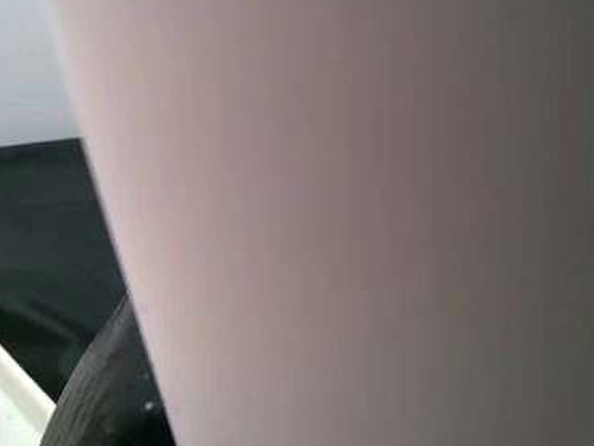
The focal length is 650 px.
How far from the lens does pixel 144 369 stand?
0.213ft

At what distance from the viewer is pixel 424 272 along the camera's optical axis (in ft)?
0.170

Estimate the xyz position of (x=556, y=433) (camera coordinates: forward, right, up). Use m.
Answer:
(0.062, 0.024, -0.019)

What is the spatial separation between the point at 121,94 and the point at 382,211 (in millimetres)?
23

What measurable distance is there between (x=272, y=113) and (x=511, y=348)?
2.8 centimetres

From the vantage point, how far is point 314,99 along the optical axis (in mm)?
46

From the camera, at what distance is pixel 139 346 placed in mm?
66

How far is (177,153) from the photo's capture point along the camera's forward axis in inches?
2.06

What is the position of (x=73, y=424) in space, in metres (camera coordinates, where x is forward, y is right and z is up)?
(0.063, -0.020, -0.018)

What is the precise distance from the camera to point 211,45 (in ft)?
0.153

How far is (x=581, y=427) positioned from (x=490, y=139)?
0.032 metres

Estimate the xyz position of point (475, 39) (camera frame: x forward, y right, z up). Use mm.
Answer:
(42, 12, 12)

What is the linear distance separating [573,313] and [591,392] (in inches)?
0.40

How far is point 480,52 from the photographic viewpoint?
0.043m

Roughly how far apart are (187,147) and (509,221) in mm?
25

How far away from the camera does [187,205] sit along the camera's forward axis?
5.4 centimetres

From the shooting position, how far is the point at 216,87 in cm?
4.8

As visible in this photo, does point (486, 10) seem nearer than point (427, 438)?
Yes

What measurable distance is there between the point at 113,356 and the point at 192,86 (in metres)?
0.031
